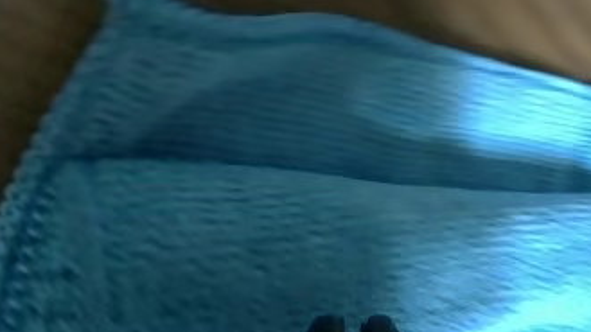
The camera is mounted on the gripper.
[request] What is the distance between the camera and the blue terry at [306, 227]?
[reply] 12.4 cm from the camera.
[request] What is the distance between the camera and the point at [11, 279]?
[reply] 9.9 cm from the camera.
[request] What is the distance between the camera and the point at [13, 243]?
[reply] 9.8 cm from the camera.
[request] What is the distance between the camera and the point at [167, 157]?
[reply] 11.2 cm from the camera.
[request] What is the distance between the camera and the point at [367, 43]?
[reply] 12.5 cm from the camera.
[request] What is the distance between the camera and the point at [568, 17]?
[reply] 16.2 cm from the camera.
